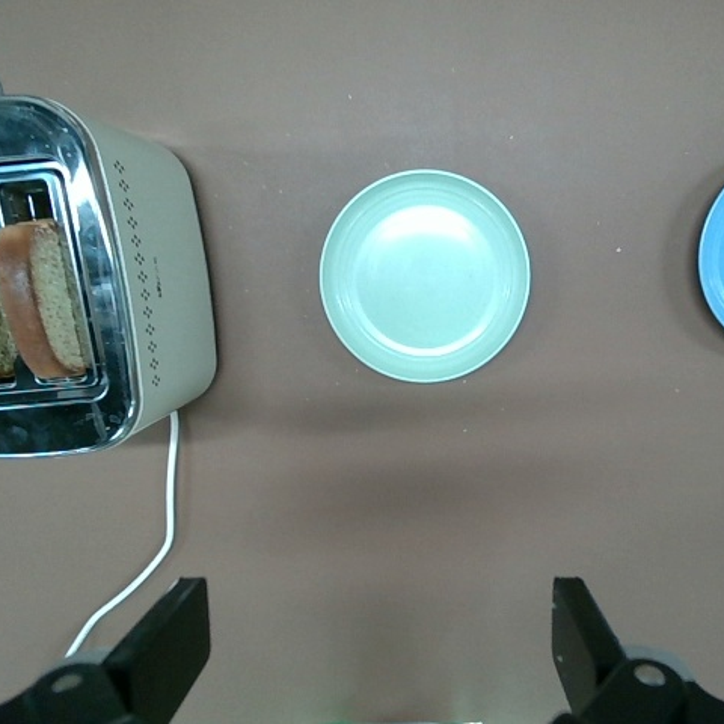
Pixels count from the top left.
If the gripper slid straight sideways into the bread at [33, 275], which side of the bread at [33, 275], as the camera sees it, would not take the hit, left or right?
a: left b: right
a
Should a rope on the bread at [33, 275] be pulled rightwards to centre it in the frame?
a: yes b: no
a
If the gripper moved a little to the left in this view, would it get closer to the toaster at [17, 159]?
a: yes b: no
a
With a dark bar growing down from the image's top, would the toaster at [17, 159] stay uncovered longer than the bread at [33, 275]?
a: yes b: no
b
